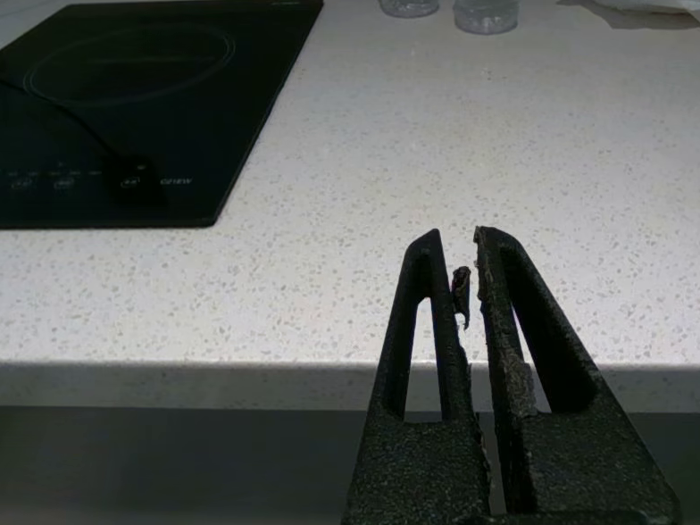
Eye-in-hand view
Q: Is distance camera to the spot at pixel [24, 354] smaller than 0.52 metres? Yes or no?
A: yes
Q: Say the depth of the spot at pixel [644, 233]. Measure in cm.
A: approx. 30.0 centimetres
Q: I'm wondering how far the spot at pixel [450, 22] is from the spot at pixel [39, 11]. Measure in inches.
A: approx. 18.6 inches
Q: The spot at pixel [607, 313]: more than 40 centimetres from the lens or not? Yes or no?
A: no
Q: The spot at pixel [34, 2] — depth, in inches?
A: approx. 28.9 inches
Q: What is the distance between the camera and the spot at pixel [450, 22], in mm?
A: approx. 573 millimetres
